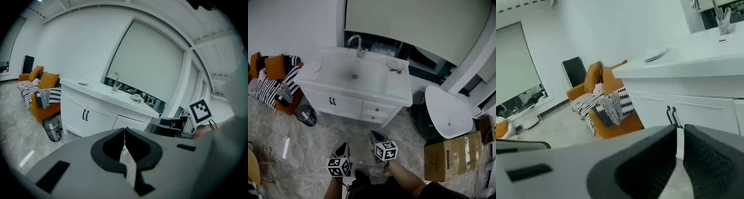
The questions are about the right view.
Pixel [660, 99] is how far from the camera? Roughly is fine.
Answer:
665mm
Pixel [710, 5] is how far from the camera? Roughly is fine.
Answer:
696mm
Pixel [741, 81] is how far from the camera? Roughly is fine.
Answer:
290mm
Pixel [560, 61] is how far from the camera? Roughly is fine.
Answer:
4159mm
